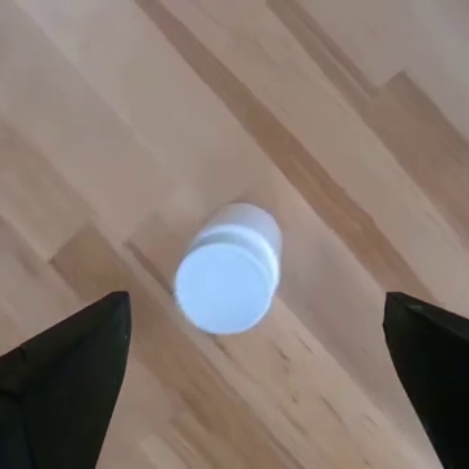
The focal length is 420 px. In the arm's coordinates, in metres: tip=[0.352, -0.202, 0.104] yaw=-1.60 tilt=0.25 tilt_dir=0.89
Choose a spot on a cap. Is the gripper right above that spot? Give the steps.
Cap: pixel (253, 309)
Where the gripper would land: (279, 258)
Gap right in the picture ≈ -0.008 m
Gap up in the picture ≈ -0.017 m
Picture right, in the arm's axes = (cos(yaw), sin(yaw)) = (cos(-1.60), sin(-1.60)) = (-0.029, -1.000)
Picture up, in the arm's axes = (-sin(yaw), cos(yaw)) = (1.000, -0.029)
Move = gap right × picture right + gap up × picture up = -0.008 × (-0.029, -1.000) + (-0.017) × (1.000, -0.029) = (-0.017, 0.008) m
New position = tip + move = (0.352, -0.202) + (-0.017, 0.008) = (0.335, -0.194) m
Length of the move = √((-0.017)² + 0.008²) = 0.019 m
Lined up (within 0.02 m)? 0.019 < 0.02, so yes
